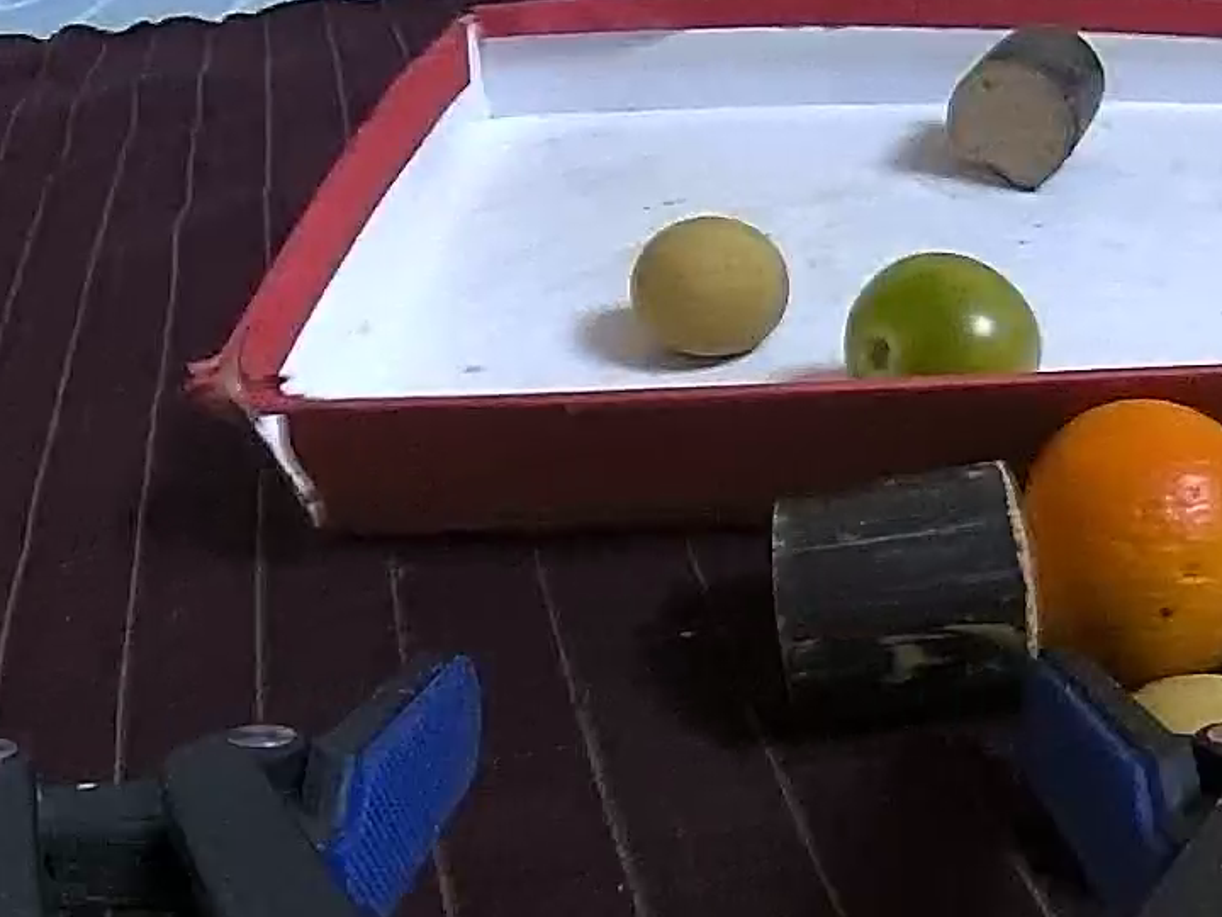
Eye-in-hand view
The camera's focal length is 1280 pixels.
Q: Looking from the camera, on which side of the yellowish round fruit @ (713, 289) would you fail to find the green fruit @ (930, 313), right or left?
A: Left.
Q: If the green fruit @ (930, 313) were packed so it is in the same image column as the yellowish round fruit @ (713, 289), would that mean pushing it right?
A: No.
